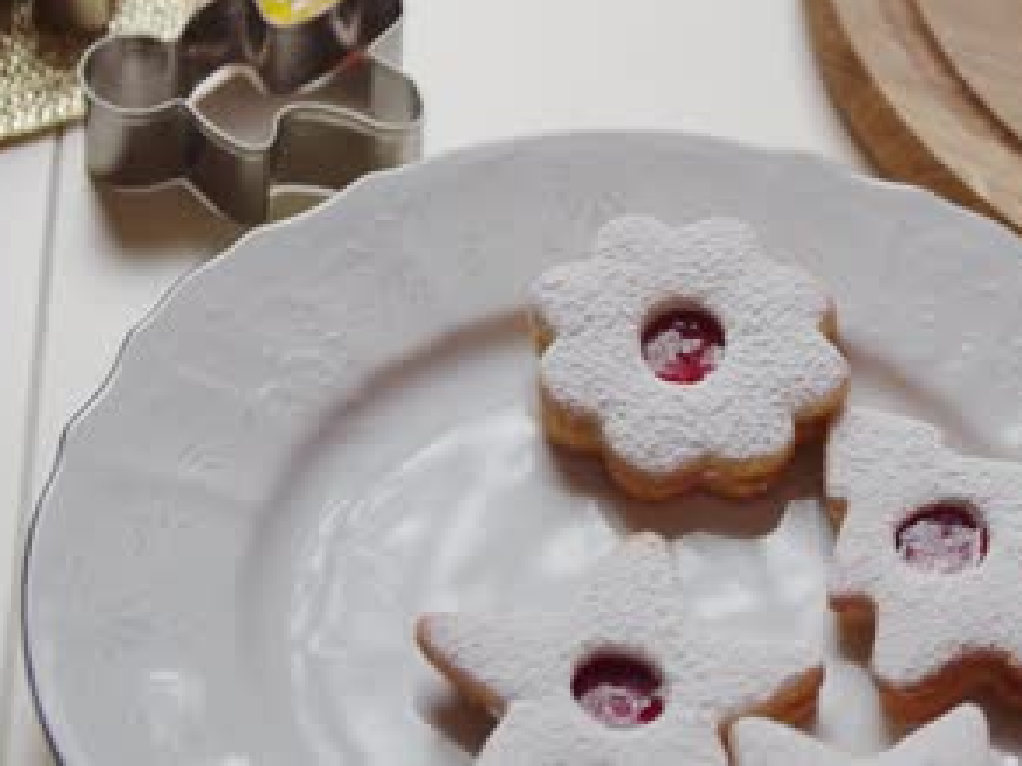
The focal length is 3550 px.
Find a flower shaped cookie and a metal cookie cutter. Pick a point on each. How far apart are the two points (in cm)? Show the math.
Flower shaped cookie: at (684, 358), depth ≈ 66.7 cm
Metal cookie cutter: at (253, 103), depth ≈ 72.2 cm
Gap in the image plane ≈ 10.1 cm
Depth gap = 72.2 - 66.7 = 5.5 cm
Total distance = sqrt(gap in the image plane^2 + depth gap^2) = sqrt(10.1^2 + 5.5^2) = 11.5 cm
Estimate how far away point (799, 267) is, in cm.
68.7
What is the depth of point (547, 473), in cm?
66.3
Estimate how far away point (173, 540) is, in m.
0.638
